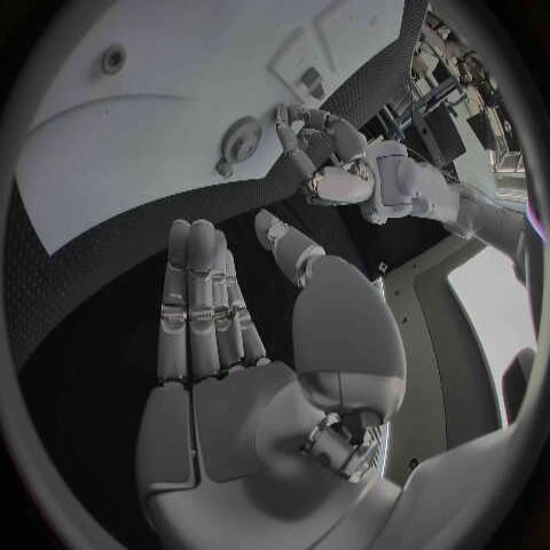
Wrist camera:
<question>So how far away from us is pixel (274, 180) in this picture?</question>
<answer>41.2 centimetres</answer>
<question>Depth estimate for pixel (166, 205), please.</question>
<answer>18.2 centimetres</answer>
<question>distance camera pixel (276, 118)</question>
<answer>18.0 centimetres</answer>
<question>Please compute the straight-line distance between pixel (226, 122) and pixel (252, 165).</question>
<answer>12.6 centimetres</answer>
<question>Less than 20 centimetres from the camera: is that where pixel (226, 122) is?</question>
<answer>yes</answer>
